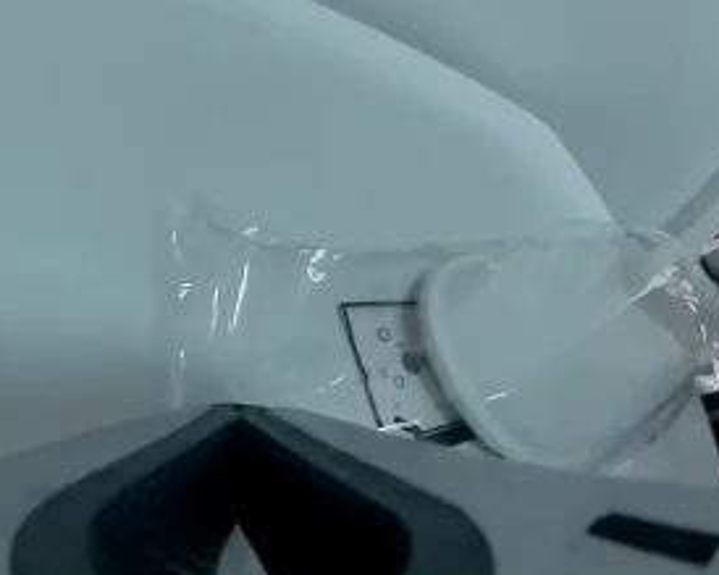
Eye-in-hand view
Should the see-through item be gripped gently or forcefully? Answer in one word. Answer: Gently
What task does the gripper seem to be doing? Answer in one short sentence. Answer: It seems to be reaching toward an item in clear plastic, perhaps to pick it up.
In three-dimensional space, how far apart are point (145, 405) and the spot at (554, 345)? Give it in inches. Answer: about 8.3 inches
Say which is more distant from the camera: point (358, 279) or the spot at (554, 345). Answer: the spot at (554, 345)
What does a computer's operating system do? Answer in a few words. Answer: Manages hardware and runs programs
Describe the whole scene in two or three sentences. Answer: A shiny, clear plastic wrapping lies on a pale surface, with a smooth, rounded, whitish shape at its right side. A dark-bordered rectangle with small round marks is visible near the middle. Part of a grey and black gripper fills the bottom of the view, and the whole picture has a blue-green tint.
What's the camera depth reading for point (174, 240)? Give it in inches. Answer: about 5.1 inches
